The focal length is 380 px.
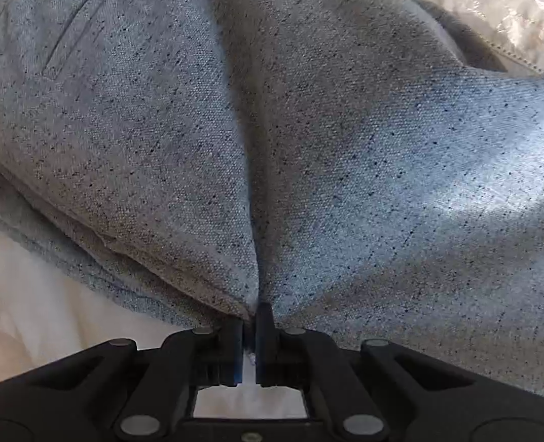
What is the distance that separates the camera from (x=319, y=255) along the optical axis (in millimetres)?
134

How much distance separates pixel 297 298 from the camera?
0.135 m

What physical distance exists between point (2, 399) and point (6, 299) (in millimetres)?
153

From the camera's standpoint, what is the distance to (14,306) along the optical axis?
0.174 m

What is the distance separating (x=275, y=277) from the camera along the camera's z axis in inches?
5.27

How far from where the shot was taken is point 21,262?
176mm

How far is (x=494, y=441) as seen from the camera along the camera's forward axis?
0.050 metres

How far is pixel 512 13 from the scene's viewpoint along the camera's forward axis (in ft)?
0.575

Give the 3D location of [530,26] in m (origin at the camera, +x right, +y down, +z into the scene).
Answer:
(0.164, -0.124, 0.174)

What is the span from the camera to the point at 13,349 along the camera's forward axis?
0.173m

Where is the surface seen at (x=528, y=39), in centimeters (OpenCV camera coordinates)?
(15.8, -11.3, 17.3)

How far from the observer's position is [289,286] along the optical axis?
0.440 feet

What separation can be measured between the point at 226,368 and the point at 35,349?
0.469 ft

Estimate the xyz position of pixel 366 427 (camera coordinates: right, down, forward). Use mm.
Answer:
(17, 37, 59)
